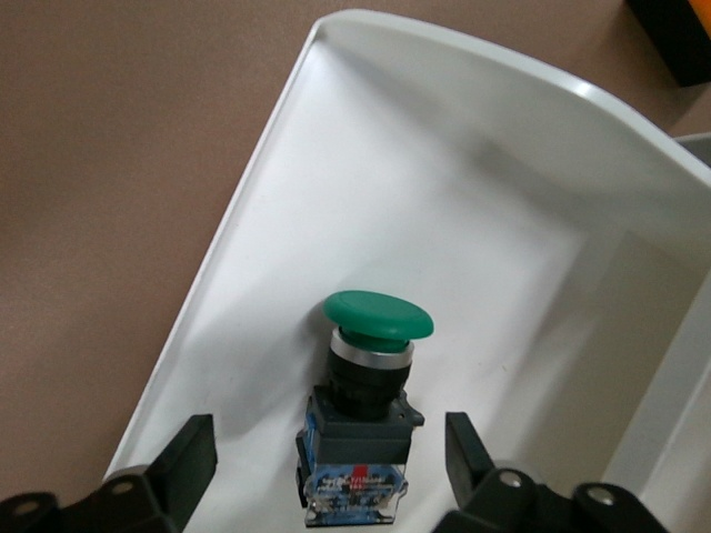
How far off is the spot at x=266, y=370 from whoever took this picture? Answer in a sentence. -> I'd say 15.8 centimeters.
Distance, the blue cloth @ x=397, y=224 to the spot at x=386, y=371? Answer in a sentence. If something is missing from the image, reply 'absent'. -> absent
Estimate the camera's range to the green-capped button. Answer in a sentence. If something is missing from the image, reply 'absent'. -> Its depth is about 13.9 centimeters.
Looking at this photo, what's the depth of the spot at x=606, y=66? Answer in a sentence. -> It's 26.6 centimeters away.
